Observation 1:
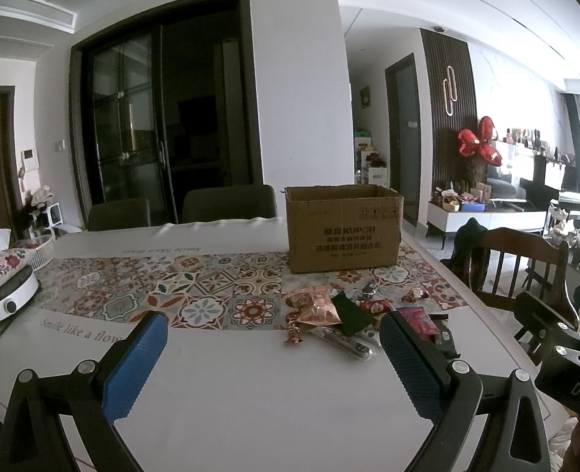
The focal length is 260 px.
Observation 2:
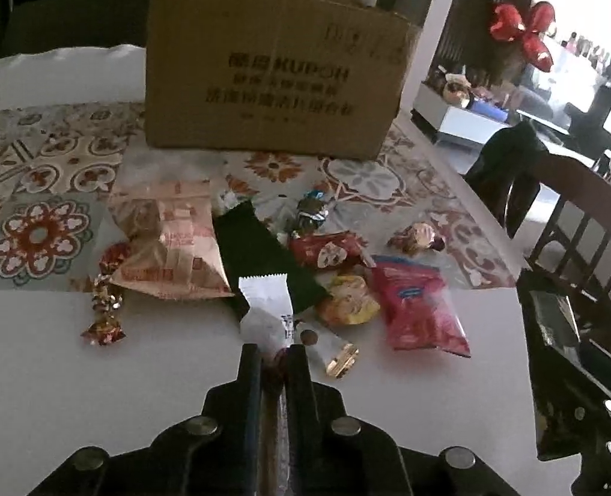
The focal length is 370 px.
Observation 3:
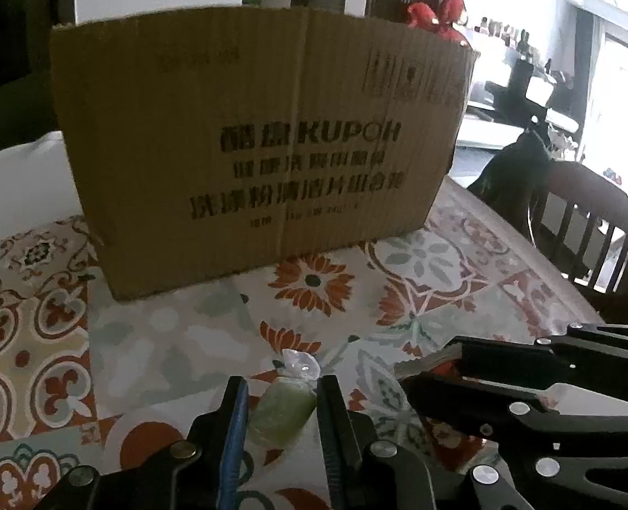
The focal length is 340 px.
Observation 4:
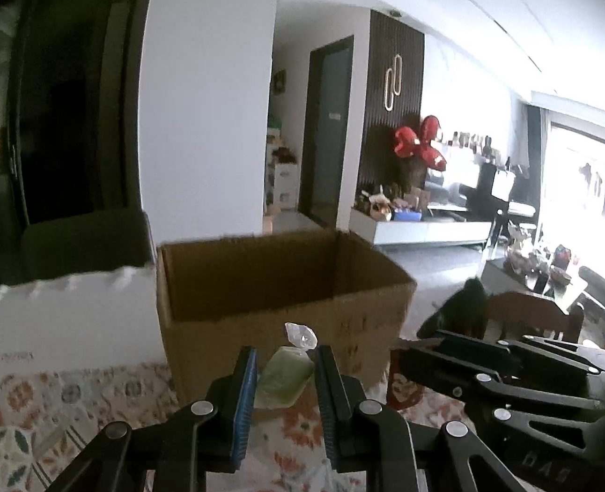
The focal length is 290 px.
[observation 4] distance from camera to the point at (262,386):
4 inches.
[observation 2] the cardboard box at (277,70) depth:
11 inches.
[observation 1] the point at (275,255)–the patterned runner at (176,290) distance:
10 inches.
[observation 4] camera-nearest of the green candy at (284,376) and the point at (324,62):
The green candy at (284,376).
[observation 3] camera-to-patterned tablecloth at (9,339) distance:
5 inches.
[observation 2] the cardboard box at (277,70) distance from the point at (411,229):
7 inches.
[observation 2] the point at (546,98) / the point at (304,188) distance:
127 inches.
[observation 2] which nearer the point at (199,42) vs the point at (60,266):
The point at (60,266).
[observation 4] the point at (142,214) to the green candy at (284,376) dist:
24 inches.
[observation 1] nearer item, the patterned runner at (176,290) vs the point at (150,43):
The patterned runner at (176,290).
